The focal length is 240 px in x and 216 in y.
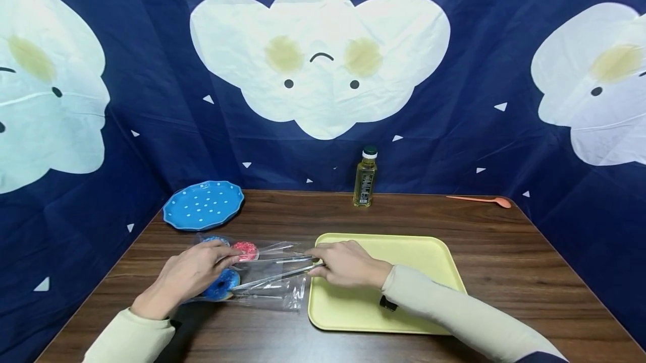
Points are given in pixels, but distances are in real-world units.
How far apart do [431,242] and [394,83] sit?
0.40 meters

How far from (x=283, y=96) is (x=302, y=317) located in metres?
0.49

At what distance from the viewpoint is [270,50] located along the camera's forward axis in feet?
1.47

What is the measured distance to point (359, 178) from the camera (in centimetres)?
61.3

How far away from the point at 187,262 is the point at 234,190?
348 millimetres

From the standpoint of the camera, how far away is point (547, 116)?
0.54m

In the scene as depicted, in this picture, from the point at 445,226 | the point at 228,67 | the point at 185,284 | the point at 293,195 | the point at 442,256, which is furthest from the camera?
the point at 293,195

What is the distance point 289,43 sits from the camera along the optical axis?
440mm

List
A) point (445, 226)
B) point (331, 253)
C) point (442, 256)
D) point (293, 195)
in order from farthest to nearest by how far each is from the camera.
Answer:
point (293, 195), point (445, 226), point (442, 256), point (331, 253)

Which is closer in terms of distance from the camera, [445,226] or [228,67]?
[228,67]

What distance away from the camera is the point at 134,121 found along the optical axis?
0.55m

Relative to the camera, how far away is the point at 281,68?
46.9 centimetres

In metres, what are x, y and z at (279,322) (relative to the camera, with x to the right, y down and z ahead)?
(-0.095, 0.286, 0.433)

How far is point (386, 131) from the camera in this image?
0.57 meters

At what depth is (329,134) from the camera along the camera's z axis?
562 mm

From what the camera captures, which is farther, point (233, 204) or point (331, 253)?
point (233, 204)

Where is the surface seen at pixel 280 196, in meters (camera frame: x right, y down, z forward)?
(-0.154, 0.052, 0.713)

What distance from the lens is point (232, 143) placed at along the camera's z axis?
23.53 inches

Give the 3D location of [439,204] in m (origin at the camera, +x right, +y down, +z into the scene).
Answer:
(0.316, 0.076, 0.693)

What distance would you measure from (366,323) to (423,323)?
0.10 m

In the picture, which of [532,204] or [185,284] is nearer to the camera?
[185,284]

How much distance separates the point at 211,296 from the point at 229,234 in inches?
6.60

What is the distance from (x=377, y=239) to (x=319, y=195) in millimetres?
237
